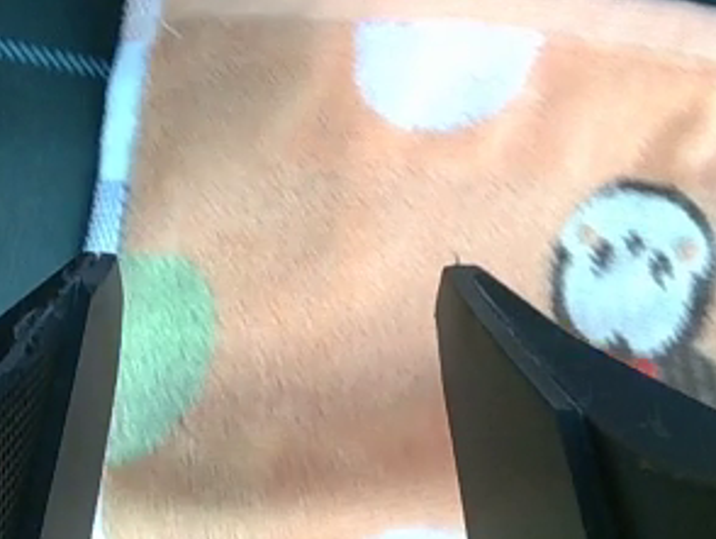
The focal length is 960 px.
distance point (690, 345) and point (678, 145)
Use centimetres. A rough figure will do. 6 cm.
For point (678, 145) and point (571, 381), how much farther from the camera is the first? Use centimetres. A rough figure will do. 12 cm.
Of point (144, 464) and point (690, 345), which lies nearer to the camera? Point (144, 464).
How distant is point (517, 298) from point (144, 464)? Use centimetres. A rough figure will do. 11 cm.
Point (687, 154) is how far from the camera? Use centimetres. A rough figure will do. 22 cm.
Which of these is closer to the viewer: point (517, 298) or point (334, 496)? Point (517, 298).
how far apart point (687, 154) and point (334, 496)
Use centimetres. A rough figure will do. 11 cm.
